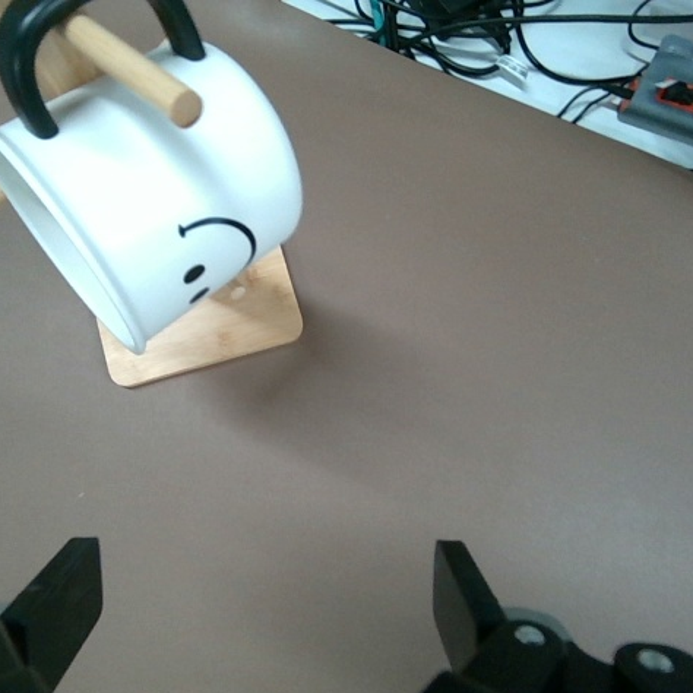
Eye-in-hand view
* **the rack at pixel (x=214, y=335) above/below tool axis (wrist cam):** 0.054 m up
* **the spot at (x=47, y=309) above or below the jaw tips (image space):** above
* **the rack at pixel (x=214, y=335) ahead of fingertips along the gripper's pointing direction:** 0.301 m
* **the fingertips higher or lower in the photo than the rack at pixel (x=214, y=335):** lower
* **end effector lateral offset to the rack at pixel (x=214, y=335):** 0.062 m to the left
